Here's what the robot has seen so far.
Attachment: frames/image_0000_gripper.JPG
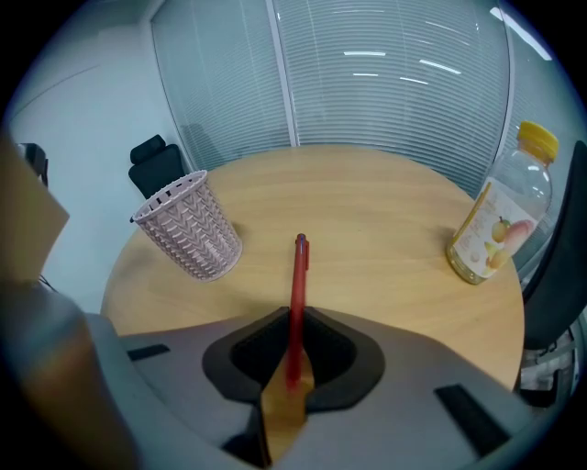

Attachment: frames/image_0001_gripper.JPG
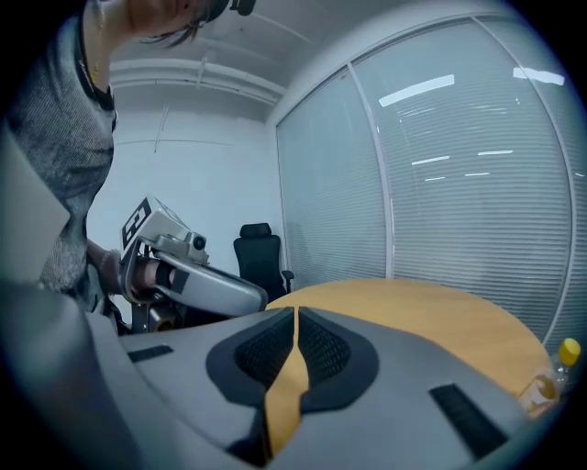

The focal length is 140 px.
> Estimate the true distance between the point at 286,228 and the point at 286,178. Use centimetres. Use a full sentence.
The point at 286,178 lies at a distance from the point at 286,228 of about 55.5 cm.
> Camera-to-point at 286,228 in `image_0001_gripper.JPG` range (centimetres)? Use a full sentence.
The point at 286,228 in `image_0001_gripper.JPG` has a depth from the camera of 152.9 cm.
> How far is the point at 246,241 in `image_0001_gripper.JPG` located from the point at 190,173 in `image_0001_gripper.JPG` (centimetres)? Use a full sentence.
The segment joining the point at 246,241 in `image_0001_gripper.JPG` and the point at 190,173 in `image_0001_gripper.JPG` has a length of 96.3 cm.
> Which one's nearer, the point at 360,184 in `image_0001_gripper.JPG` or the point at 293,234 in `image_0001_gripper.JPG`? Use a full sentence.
Checking the point at 360,184 in `image_0001_gripper.JPG` against the point at 293,234 in `image_0001_gripper.JPG`, the one with less depth is the point at 360,184 in `image_0001_gripper.JPG`.
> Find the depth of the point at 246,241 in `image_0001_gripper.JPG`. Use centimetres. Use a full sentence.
The camera is separated from the point at 246,241 in `image_0001_gripper.JPG` by 146.3 cm.
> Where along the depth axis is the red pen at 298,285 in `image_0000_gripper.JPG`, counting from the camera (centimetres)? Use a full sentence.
From the look of it, the red pen at 298,285 in `image_0000_gripper.JPG` is 12.7 cm from the camera.
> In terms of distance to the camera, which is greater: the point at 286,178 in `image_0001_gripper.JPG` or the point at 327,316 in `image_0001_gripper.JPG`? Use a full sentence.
Between the point at 286,178 in `image_0001_gripper.JPG` and the point at 327,316 in `image_0001_gripper.JPG`, the object deeper in the scene is the point at 286,178 in `image_0001_gripper.JPG`.
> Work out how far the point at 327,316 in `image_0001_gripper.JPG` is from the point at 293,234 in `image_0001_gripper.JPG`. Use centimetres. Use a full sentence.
The point at 327,316 in `image_0001_gripper.JPG` and the point at 293,234 in `image_0001_gripper.JPG` are 134.7 cm apart.
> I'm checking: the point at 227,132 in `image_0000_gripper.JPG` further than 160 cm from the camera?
no
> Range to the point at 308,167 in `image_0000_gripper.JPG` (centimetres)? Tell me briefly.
The depth of the point at 308,167 in `image_0000_gripper.JPG` is 37.1 cm.
